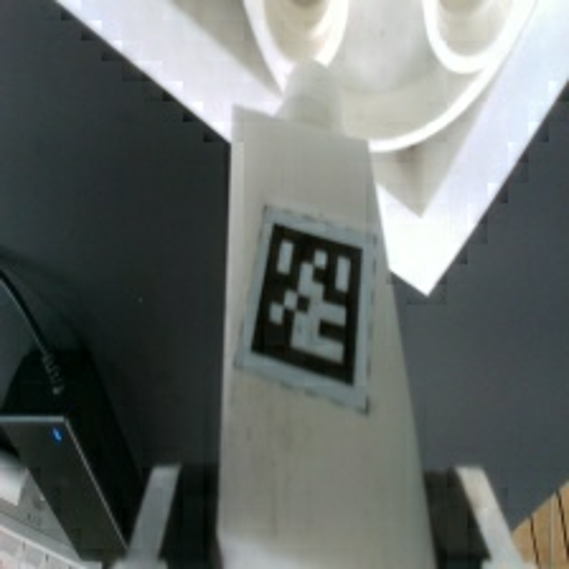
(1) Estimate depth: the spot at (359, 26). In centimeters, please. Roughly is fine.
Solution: 16 cm
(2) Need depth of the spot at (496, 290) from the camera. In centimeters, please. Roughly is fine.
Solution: 22 cm
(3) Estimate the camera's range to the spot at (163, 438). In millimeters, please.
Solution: 308 mm
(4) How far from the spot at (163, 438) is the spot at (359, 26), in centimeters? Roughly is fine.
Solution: 23 cm
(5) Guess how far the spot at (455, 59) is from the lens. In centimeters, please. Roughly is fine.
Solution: 14 cm
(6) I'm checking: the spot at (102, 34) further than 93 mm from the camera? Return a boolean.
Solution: true
